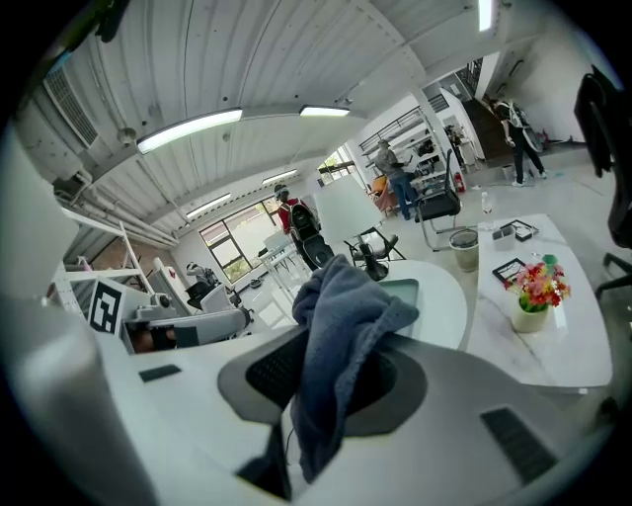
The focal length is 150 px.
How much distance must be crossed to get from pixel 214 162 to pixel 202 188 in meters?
0.819

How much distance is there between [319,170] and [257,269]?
364.2cm

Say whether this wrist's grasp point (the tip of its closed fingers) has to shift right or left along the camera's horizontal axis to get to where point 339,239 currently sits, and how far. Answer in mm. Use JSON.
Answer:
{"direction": "right", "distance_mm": 61}

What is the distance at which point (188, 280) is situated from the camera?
3.374 metres

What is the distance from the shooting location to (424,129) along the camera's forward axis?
253.1cm

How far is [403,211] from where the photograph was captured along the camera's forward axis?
8.871 ft

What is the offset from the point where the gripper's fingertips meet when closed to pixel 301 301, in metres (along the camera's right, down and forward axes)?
(-0.007, -0.012, 0.004)

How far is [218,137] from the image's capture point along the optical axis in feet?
5.827

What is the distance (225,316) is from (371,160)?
15.472 ft

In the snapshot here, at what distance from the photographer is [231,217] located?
13.825ft

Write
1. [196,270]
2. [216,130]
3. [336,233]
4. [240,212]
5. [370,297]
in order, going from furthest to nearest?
1. [240,212]
2. [196,270]
3. [216,130]
4. [336,233]
5. [370,297]

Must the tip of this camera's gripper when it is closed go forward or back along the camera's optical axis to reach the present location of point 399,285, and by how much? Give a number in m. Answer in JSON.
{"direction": "forward", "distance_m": 0.310}

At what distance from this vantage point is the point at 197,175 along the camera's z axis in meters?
2.270

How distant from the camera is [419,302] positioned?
310 mm

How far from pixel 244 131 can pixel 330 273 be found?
9.920 feet

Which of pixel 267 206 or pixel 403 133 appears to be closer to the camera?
pixel 403 133

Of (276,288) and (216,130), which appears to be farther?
(276,288)

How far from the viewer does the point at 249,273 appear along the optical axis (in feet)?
13.315

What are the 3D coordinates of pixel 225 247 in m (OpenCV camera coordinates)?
(-2.843, -0.056, 4.048)

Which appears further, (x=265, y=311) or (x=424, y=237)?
(x=265, y=311)

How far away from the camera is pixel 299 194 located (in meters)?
4.806

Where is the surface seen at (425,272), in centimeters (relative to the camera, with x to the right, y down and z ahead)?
(31.5, 6.9, 39.2)

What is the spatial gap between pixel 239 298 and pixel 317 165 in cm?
430.0

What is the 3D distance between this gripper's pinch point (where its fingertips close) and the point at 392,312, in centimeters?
5.9

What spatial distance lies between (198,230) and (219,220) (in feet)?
2.283

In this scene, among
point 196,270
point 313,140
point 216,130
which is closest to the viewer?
point 216,130

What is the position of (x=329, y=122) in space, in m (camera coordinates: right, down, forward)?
(0.204, -2.849, 2.735)
